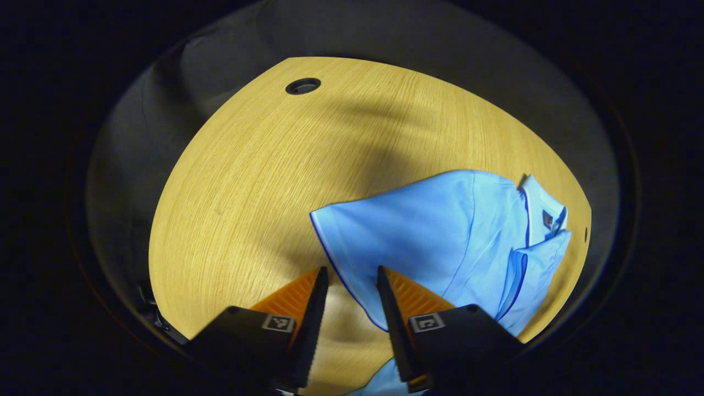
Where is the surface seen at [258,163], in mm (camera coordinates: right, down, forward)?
(-109, -50, 177)

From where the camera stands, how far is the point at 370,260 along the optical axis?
14.6 cm

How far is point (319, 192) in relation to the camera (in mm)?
166

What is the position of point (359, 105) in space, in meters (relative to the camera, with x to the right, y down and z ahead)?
(0.009, -0.142, 0.198)

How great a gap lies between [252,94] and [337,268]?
336 millimetres

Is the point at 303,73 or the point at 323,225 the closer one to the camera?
the point at 323,225

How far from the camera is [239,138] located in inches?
7.44

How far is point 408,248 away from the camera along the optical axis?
0.148 metres

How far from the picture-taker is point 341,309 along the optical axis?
135 mm

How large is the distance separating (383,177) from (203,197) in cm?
22.5

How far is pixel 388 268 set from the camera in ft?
0.470

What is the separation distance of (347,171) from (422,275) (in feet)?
0.440

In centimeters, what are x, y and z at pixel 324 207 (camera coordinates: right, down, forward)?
(-2.6, 0.6, 15.7)

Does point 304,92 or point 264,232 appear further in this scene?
point 304,92

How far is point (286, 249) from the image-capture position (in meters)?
0.151

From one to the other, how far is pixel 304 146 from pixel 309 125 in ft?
0.117

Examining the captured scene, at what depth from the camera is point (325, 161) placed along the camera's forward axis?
0.571 feet

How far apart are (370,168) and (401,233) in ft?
0.255

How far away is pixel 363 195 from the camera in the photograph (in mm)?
165

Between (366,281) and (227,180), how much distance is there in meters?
0.197

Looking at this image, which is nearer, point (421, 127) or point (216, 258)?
point (216, 258)
